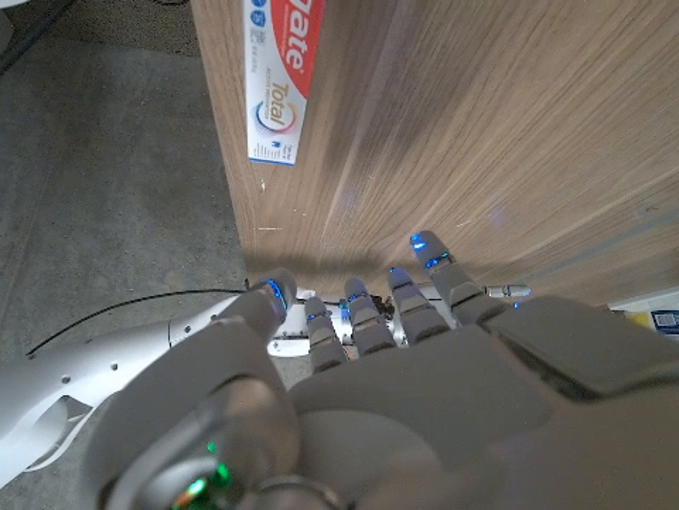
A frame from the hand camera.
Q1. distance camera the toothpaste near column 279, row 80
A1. 17.1 centimetres

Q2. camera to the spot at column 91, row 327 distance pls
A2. 75.3 centimetres

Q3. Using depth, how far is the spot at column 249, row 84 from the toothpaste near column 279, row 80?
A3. 1.7 centimetres

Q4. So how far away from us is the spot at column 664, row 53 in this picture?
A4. 20.2 centimetres

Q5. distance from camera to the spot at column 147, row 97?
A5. 100.1 centimetres

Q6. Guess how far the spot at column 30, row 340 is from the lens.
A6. 70.9 centimetres

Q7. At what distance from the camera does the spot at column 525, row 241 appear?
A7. 42.0 centimetres

